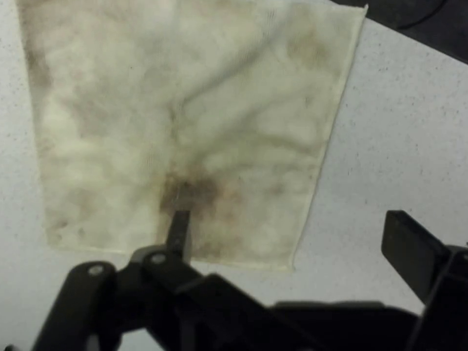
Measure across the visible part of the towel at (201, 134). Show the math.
True size ≈ 29.7 cm
Opposite edges: (34, 134), (330, 134)
Size in pixels = 330 − 34 = 296 px
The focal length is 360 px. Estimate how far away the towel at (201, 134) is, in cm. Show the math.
Distance = focal length × true size ÷ size in pixels = 360 × 29.7 ÷ 296 = 36.1 cm
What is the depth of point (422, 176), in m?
0.364
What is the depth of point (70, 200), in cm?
40.4
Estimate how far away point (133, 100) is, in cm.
34.6
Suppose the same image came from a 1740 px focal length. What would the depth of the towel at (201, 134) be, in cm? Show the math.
Distance = focal length × true size ÷ size in pixels = 1740 × 29.7 ÷ 296 = 174.6 cm
